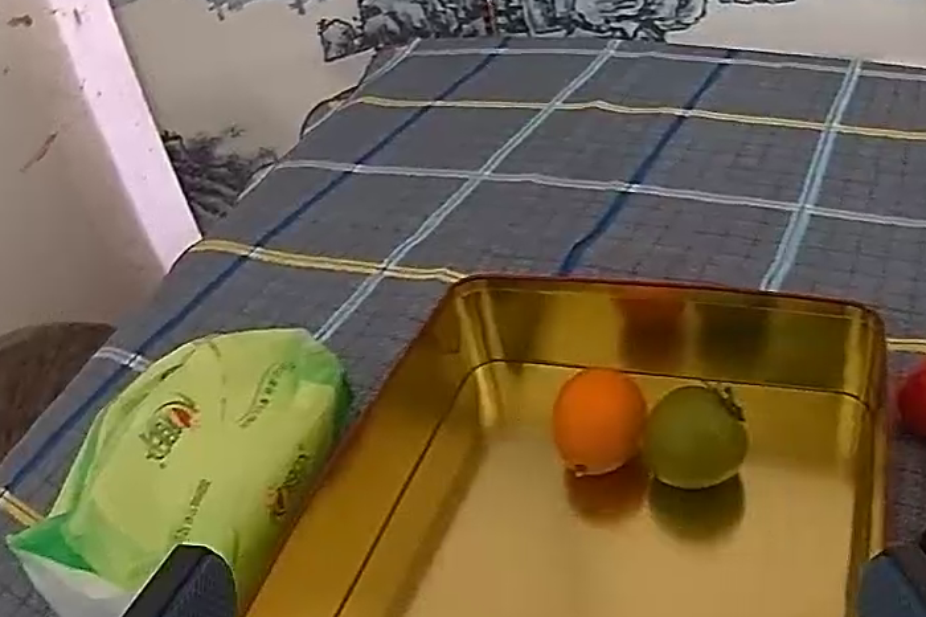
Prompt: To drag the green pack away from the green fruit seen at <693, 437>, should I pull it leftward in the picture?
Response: yes

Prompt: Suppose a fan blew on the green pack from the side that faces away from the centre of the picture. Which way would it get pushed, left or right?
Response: right

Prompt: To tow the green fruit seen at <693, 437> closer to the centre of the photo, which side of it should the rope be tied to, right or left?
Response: left

